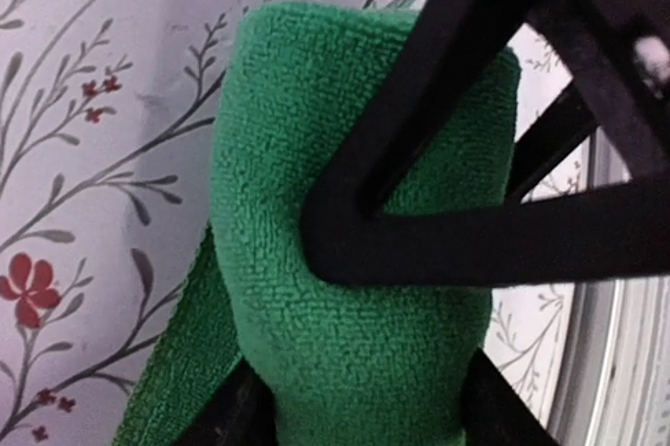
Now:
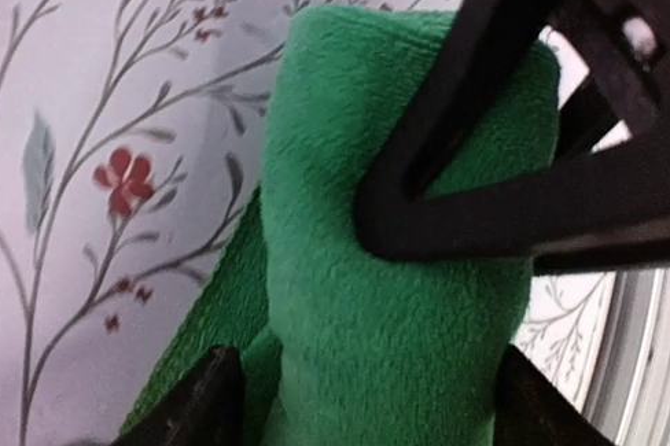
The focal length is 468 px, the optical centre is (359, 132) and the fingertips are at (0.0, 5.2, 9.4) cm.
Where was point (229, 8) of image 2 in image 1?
[123, 79]
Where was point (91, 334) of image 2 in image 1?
[22, 444]
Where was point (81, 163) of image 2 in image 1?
out of view
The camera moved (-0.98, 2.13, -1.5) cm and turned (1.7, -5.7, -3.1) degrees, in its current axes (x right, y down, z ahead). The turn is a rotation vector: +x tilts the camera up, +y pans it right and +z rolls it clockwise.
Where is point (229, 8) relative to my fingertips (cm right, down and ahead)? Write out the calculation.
In image 1: (123, 79)
Lens distortion: noticeable, but triangulation still works here
With the camera's turn undone = (123, 79) rotated by (-1.7, 5.7, 3.1) degrees = (182, 84)
Parallax in y = 84 − 8 = 76 px
Pixels from centre = 84 − 132 = -48 px
Depth = (focal length × move down − pixels from centre × move ahead) ÷ parallax = (468 × 2.13 − (-48) × (-1.5)) ÷ 76 = (996.84 − 72) ÷ 76 = 924.84 ÷ 76 = 12.2 cm
Right of the camera ≈ -3.6 cm
Down from the camera ≈ -3.4 cm
Offset = (right, down, depth) − fingertips = (-3.6, -3.4, 12.2) − (0.0, 5.2, 9.4) = (-3.6, -8.6, 2.8) cm
Between the fingers? no
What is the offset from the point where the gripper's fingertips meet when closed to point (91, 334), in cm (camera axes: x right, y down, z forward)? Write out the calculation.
In image 1: (22, 444)
Lens distortion: too large to triangulate
Depth ≈ 8.9 cm
Right of the camera ≈ -6.2 cm
Down from the camera ≈ 4.7 cm
Offset = (right, down, depth) − fingertips = (-6.2, 4.7, 8.9) − (0.0, 5.2, 9.4) = (-6.2, -0.5, -0.5) cm
Between the fingers? no
